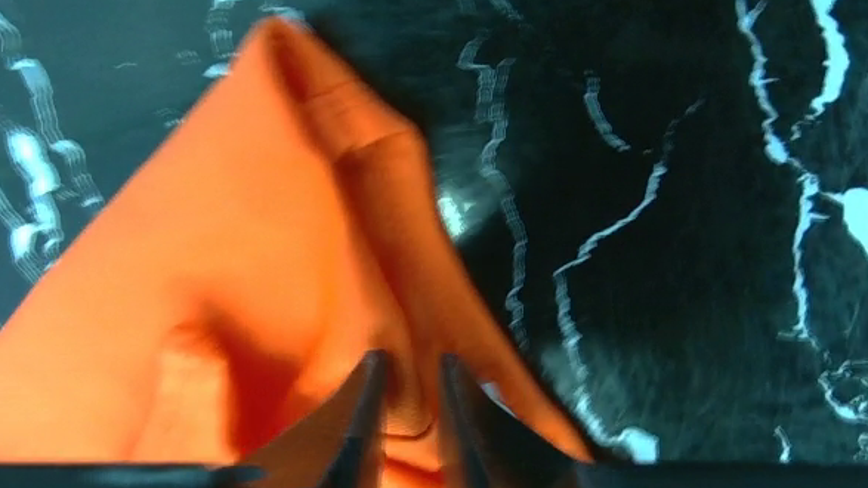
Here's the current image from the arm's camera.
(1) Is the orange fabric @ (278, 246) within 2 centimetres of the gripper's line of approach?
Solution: No
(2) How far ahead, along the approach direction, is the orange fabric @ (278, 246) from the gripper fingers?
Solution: 0.9 inches
